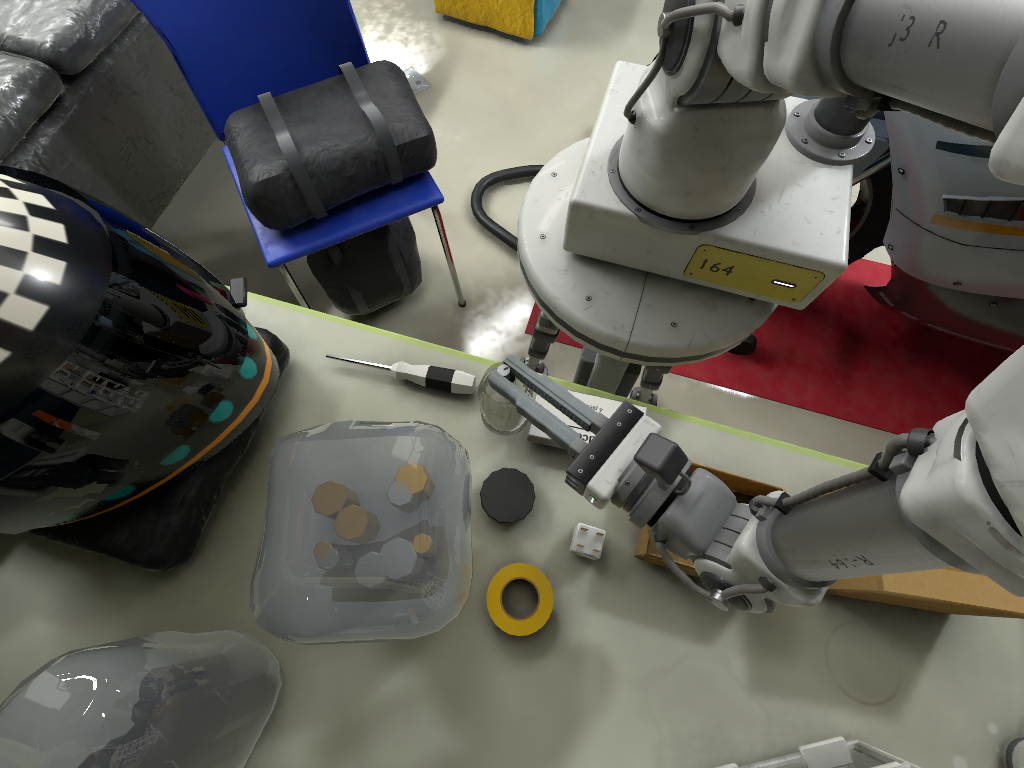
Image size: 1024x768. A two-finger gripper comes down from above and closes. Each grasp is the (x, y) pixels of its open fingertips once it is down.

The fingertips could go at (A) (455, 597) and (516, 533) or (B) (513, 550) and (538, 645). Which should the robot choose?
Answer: B

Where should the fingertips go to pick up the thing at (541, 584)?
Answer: [[488, 633], [548, 564]]

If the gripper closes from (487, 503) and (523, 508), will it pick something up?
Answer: No

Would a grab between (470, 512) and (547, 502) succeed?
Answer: Yes

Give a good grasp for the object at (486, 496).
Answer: [[472, 497], [543, 497]]

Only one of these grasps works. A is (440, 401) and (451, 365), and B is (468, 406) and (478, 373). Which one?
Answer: A

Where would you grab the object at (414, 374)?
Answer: [[395, 390], [406, 358]]

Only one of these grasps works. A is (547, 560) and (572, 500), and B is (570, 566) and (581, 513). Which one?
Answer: B

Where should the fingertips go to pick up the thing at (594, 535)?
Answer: [[562, 534], [610, 549]]

